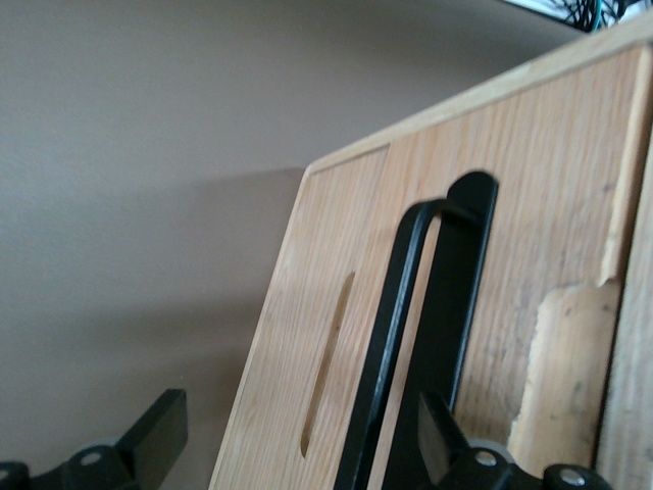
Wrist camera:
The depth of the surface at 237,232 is 39.4 centimeters.
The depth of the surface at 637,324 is 11.7 centimeters.
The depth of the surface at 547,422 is 13.0 centimeters.
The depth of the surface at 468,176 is 18.0 centimeters.
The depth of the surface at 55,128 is 32.4 centimeters.
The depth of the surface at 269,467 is 27.9 centimeters.
